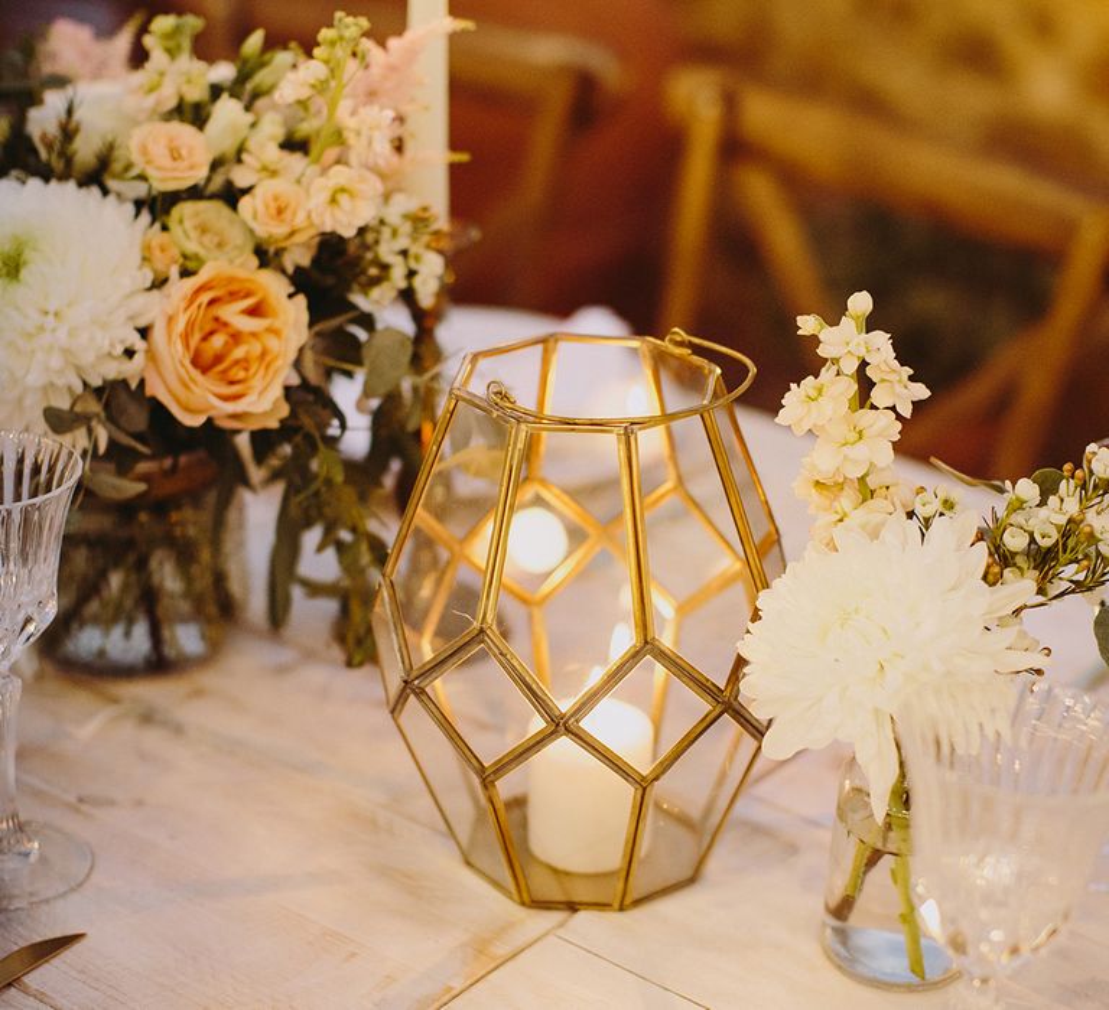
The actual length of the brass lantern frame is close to 23.8cm.
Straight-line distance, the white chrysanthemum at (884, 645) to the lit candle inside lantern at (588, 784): 19.0cm.
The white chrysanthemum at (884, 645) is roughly 11.0cm across.
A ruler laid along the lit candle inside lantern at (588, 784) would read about 10.7cm.
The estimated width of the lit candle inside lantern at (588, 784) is 4.5cm.
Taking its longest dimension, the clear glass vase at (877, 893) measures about 9.5cm.
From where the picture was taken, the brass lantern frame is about 88.6cm away.
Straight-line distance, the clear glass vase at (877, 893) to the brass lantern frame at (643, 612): 15.3cm.
